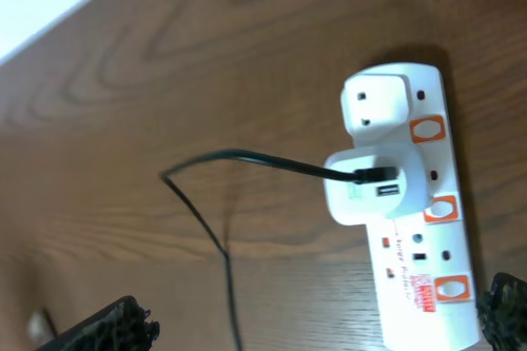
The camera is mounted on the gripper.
the socket at (420, 249) lateral side = Right
